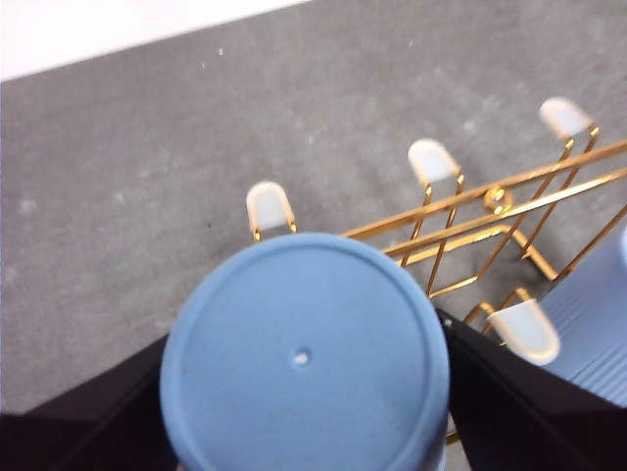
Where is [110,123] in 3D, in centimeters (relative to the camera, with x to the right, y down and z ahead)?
(-21.5, -11.6, 45.7)

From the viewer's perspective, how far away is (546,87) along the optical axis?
1.512 ft

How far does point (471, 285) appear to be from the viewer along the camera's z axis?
13.53 inches

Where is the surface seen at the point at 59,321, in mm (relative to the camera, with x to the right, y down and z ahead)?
(-200, 65, 341)

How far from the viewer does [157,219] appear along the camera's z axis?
39.0 cm

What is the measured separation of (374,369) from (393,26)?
0.52 metres

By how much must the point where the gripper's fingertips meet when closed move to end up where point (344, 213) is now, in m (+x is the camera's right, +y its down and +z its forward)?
(0.020, -0.047, 0.252)

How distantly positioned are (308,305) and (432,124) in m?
0.38

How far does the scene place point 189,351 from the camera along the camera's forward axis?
3.54 inches

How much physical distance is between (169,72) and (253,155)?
165 millimetres

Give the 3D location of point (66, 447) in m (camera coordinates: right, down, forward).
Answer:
(-0.039, 0.032, 0.068)

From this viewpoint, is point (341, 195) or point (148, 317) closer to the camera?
point (148, 317)

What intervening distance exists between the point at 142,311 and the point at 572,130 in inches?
12.21

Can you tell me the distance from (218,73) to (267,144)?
0.13 meters

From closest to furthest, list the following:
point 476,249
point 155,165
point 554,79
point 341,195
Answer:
point 476,249 → point 341,195 → point 155,165 → point 554,79

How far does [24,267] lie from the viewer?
14.53 inches

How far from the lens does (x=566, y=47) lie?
495 mm

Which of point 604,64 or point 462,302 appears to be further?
point 604,64

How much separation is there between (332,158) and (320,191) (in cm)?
4.1

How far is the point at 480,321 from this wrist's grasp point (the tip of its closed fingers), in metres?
0.23

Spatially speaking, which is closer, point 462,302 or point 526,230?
point 462,302

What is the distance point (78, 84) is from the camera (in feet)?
1.62

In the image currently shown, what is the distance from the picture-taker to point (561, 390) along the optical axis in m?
0.09

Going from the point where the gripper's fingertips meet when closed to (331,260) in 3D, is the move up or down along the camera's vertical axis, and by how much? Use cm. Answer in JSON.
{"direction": "up", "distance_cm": 2.2}

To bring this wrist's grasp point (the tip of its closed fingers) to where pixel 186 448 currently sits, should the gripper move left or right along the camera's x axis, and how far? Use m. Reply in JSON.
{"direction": "left", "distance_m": 0.024}

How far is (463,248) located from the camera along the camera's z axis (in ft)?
1.19

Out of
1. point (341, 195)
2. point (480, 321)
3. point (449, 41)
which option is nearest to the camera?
point (480, 321)
